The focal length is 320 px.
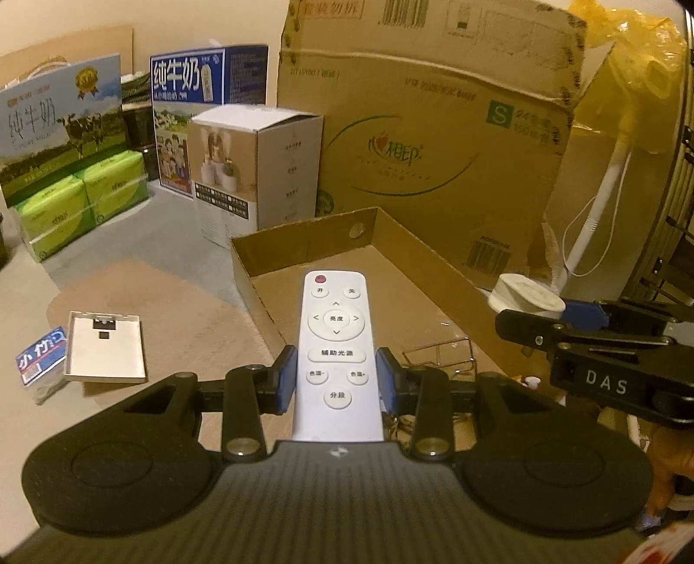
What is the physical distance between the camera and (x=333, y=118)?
1.325ft

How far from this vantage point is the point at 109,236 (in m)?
0.438

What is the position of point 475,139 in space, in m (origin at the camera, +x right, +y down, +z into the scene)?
(0.160, -0.159, 0.331)

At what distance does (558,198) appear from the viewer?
790 millimetres

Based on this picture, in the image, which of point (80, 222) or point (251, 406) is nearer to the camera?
point (251, 406)

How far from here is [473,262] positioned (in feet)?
1.380

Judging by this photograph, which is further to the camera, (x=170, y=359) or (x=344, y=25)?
(x=344, y=25)

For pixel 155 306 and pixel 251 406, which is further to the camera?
pixel 155 306

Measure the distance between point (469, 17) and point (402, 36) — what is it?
8.7 centimetres

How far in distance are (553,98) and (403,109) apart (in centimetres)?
18.5

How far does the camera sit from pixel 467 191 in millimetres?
372

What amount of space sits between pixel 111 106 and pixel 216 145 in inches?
12.39

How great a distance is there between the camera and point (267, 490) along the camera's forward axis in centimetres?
4.8

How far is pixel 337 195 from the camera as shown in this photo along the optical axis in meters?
0.467

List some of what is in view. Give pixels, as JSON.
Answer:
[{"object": "small blue packet", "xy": [41, 355]}]

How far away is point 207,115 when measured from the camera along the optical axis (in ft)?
1.172

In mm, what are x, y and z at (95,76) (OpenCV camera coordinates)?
(-422, -345, 359)

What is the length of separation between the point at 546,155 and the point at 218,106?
44.7 cm
